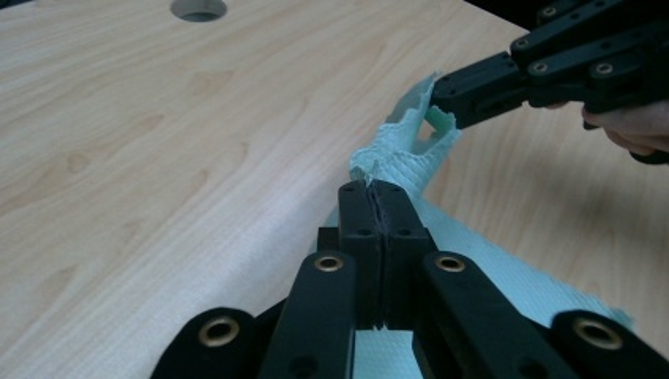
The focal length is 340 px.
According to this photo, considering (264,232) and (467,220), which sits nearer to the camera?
(264,232)

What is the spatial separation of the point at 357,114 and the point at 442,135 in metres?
0.106

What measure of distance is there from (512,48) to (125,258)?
0.215 metres

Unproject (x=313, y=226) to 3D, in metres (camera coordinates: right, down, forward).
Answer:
(-0.013, 0.021, 0.201)

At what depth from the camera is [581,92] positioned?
0.459 feet

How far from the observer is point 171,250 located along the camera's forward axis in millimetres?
180

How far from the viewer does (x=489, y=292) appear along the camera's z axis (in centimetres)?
5.8

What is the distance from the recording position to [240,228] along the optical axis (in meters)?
0.193

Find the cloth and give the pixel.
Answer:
(403, 149)

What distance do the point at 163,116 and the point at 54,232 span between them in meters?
0.097

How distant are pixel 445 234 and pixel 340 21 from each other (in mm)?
244

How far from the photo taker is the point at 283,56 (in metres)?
0.292

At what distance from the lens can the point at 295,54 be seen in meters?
0.297

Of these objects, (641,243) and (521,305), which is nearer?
(521,305)

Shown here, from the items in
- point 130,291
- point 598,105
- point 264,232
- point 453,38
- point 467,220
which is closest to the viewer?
point 598,105

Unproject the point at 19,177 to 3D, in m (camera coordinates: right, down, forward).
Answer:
(-0.178, -0.007, 0.192)

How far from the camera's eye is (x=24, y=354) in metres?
0.145

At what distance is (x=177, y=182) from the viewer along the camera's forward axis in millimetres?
205
